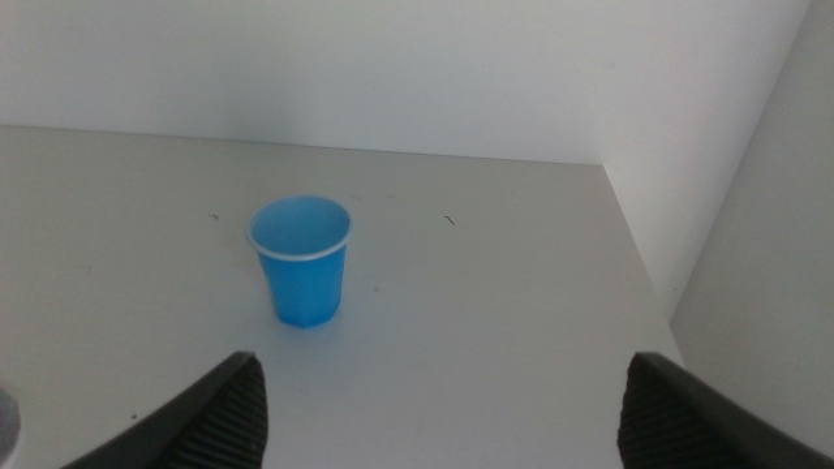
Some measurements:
- Report the longest visible dimension of the cup.
A: 0.17 meters
B: 0.09 meters
C: 0.03 meters
D: 0.05 meters
- B
- Grasp planning: width of the cup?
A: 0.06 meters
B: 0.10 meters
- A
- How far off is the cup from whoever took this picture?
A: 0.75 meters
B: 0.43 meters
- B
